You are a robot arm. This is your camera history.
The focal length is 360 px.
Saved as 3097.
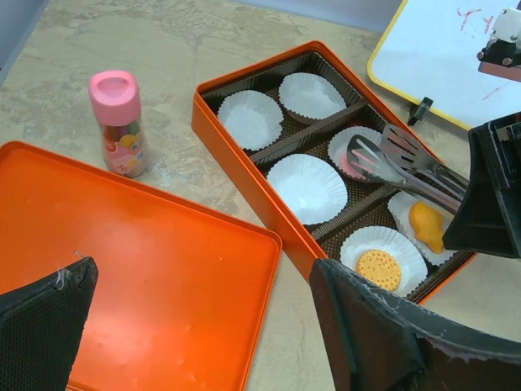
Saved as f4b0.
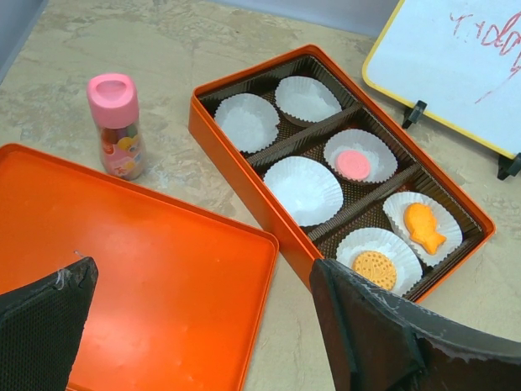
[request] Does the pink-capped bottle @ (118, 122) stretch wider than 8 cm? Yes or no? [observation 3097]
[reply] No.
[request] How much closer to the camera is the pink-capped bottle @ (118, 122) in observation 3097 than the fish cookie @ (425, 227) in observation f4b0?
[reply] 9.6 cm.
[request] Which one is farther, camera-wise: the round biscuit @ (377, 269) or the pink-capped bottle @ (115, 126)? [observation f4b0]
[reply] The round biscuit.
